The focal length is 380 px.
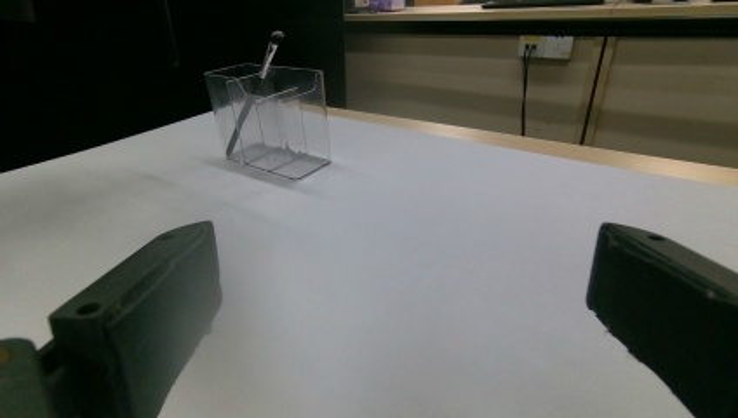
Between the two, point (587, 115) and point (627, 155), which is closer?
point (627, 155)

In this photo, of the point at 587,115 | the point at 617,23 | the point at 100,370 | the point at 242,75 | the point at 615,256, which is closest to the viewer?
the point at 100,370

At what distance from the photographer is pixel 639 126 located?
127.7cm

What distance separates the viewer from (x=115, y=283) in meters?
0.062

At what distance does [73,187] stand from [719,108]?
1.602 meters

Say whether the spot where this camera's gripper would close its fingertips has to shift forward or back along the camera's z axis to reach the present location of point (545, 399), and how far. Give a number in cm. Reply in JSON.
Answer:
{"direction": "forward", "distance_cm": 6.1}

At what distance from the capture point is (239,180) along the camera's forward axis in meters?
0.402

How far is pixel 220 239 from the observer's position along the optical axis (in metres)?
0.306

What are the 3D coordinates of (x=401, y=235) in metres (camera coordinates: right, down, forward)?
(0.025, 0.022, 0.296)

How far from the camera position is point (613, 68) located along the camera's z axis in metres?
1.247

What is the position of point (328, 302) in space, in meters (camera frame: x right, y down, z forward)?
(-0.025, 0.059, 0.238)

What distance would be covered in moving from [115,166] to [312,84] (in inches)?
10.70

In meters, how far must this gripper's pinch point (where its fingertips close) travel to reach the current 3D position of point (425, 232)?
0.188

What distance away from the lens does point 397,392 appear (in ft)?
0.596

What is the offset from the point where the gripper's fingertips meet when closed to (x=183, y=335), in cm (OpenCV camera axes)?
(-4.4, 1.8, -4.0)

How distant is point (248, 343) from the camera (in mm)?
213

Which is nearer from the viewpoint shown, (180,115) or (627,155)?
(627,155)

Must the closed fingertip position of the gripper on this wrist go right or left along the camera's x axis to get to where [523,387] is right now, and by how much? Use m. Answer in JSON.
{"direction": "right", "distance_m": 0.065}

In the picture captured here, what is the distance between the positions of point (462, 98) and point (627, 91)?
1.867ft

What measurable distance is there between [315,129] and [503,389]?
0.297 m

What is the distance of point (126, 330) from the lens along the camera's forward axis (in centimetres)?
5.7

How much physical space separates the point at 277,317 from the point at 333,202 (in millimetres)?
141

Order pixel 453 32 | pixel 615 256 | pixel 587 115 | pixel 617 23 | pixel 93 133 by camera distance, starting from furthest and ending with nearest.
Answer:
1. pixel 587 115
2. pixel 453 32
3. pixel 617 23
4. pixel 93 133
5. pixel 615 256

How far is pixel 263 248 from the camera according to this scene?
29.1 centimetres

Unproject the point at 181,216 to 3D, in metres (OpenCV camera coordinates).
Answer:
(-0.169, 0.008, 0.341)

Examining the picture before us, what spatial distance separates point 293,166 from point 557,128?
1.318 m

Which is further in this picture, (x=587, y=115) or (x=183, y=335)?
(x=587, y=115)
